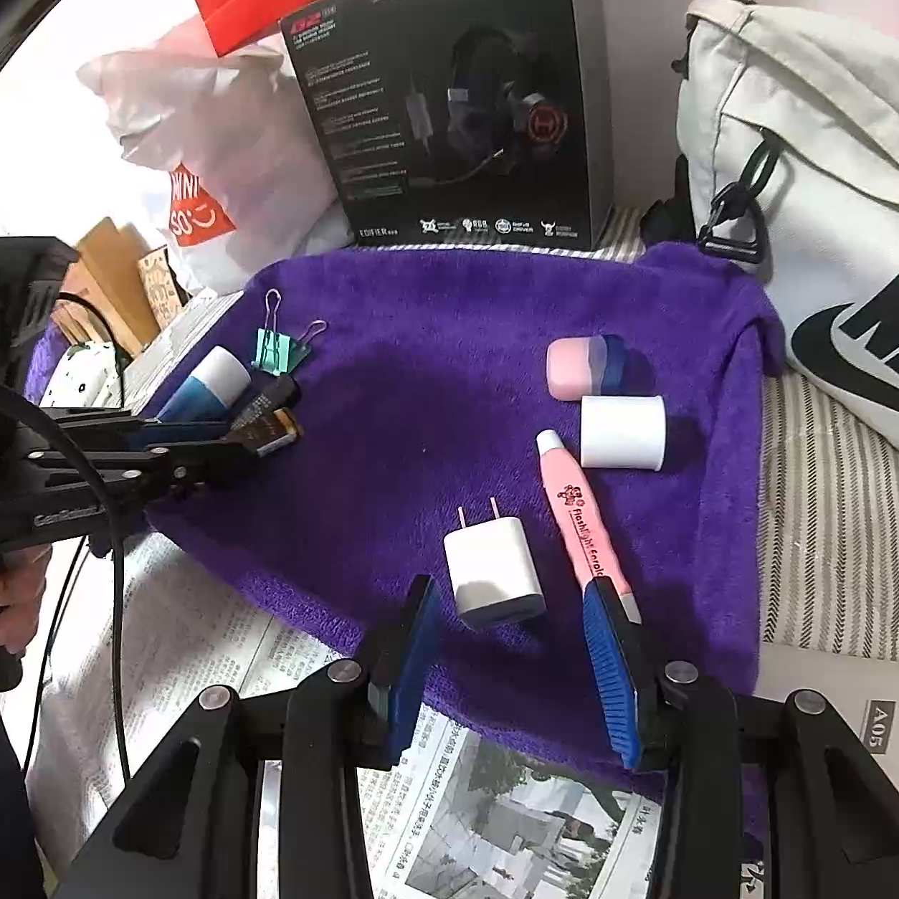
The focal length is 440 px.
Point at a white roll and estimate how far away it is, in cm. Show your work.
Position in the image: (621, 432)
Opposite edges: (581, 433), (666, 433)
Span in the image = 666 - 581 = 85 px
Actual span ≈ 3.1 cm
Depth = focal length * actual span / span in the image = 440 * 3.1 / 85 = 16.0 cm
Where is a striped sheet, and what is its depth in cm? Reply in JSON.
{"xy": [862, 561], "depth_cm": 14.1}
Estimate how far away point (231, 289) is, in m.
0.34
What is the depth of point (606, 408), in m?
0.16
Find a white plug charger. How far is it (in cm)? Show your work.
Position in the image: (492, 568)
Opposite edges: (477, 525), (505, 622)
Span in the image = sqrt((505 - 477)^2 + (622 - 525)^2) = 101 px
Actual span ≈ 3.3 cm
Depth = focal length * actual span / span in the image = 440 * 3.3 / 101 = 14.4 cm
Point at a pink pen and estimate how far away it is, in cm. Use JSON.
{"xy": [586, 522], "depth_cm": 15.3}
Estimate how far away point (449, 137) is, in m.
0.23
